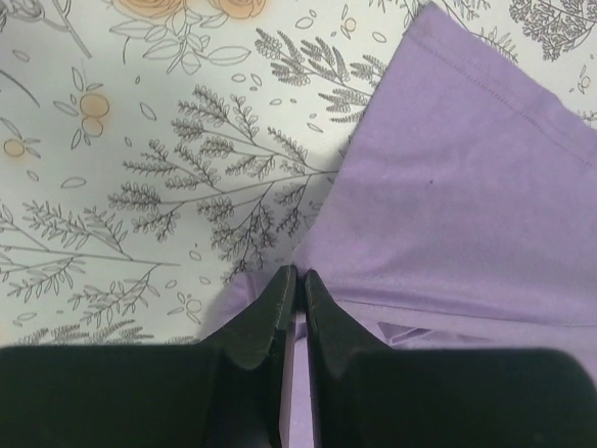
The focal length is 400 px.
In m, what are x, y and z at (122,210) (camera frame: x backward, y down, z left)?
(-0.204, -0.007, 0.089)

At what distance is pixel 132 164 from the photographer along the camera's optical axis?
0.653 ft

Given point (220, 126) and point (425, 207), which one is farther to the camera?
point (220, 126)

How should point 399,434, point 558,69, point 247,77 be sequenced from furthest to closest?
point 558,69 → point 247,77 → point 399,434

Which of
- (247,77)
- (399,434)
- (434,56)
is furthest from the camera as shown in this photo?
(247,77)

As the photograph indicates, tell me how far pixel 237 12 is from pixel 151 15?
3.9 cm

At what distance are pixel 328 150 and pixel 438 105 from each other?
0.062 m

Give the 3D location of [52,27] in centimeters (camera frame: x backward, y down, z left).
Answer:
(-17.9, -8.8, 11.0)

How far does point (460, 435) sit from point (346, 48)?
204 millimetres

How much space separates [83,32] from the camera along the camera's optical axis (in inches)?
7.15

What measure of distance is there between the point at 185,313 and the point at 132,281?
1.31 inches

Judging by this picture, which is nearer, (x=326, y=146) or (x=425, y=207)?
(x=425, y=207)

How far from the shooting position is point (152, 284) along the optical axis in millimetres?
216

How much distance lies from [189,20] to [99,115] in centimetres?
6.2

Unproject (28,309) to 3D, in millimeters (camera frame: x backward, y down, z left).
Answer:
(-207, 44, 141)

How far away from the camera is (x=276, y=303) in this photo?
108 millimetres

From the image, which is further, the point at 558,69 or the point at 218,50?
the point at 558,69

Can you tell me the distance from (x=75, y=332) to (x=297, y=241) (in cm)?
13.0

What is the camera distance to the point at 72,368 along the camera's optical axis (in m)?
0.033

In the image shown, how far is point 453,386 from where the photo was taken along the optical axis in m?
0.031

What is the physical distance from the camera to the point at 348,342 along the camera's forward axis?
8.0cm

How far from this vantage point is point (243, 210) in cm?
21.4

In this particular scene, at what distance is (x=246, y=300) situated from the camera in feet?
0.732
